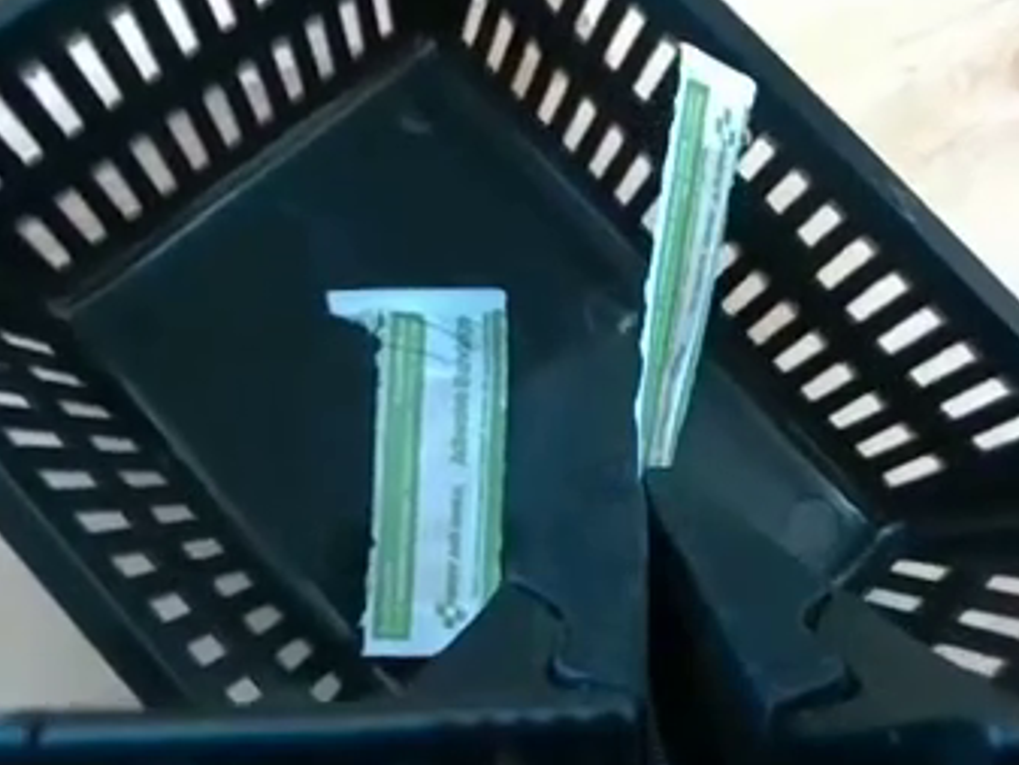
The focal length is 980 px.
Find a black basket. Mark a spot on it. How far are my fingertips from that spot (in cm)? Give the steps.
Where the fingertips would meet: pixel (652, 506), depth ≈ 11.0 cm
Black basket: pixel (322, 89), depth ≈ 17.5 cm
Ahead = object depth - fingertip depth = 17.5 - 11.0 = 6.5 cm
Right of the fingertips ≈ -5.3 cm
Down from the fingertips ≈ -6.3 cm
Straight-line distance = √(ahead² + right² + down²) = √(6.5² + (-5.3)² + (-6.3)²) = 10.5 cm
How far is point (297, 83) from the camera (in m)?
0.171
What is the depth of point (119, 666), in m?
0.106
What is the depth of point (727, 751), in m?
0.072
